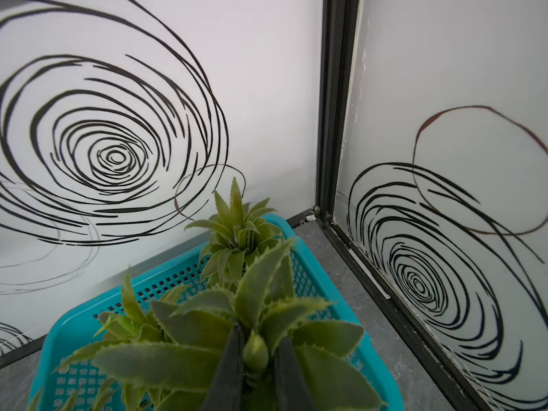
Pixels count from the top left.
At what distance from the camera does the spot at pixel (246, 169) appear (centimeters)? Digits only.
38.1
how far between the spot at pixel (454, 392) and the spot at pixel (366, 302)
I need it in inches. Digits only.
5.4
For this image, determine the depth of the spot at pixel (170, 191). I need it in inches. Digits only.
13.6
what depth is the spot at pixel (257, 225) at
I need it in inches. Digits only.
9.4
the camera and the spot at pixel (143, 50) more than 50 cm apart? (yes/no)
No.
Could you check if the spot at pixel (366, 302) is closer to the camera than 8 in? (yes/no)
No.
